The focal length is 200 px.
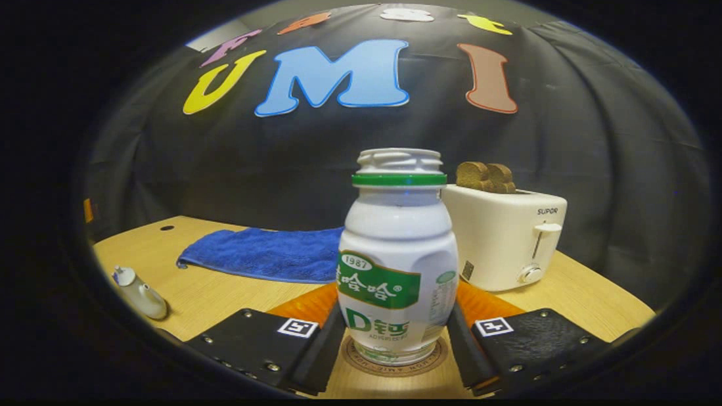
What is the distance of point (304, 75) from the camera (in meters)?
0.363

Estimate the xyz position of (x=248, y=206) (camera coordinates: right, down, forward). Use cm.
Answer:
(-31.7, 0.6, 48.3)

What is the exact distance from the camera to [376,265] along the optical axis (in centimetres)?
7.5

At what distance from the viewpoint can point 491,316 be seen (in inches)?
2.66

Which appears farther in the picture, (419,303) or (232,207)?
(232,207)

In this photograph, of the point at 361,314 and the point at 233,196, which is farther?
the point at 233,196

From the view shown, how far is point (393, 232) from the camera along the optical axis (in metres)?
0.075

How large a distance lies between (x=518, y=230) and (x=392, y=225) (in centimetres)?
20.7

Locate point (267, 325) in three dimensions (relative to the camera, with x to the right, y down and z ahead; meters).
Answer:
(-0.045, 0.061, 0.064)

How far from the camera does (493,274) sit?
203 millimetres

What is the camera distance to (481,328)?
5.6 centimetres

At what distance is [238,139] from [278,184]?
210 mm

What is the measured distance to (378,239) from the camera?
0.254ft

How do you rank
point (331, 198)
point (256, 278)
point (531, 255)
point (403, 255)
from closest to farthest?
point (403, 255) → point (531, 255) → point (256, 278) → point (331, 198)

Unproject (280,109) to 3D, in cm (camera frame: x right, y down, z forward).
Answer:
(-20.2, -25.9, 39.6)

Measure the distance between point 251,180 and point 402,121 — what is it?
0.402m

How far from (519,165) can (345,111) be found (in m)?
0.442

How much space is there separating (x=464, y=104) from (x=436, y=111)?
0.255 ft

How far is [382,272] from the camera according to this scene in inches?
2.93

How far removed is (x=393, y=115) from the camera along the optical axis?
1.244ft

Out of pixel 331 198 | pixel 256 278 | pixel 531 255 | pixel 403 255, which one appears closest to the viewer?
pixel 403 255

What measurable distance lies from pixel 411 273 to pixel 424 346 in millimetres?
75
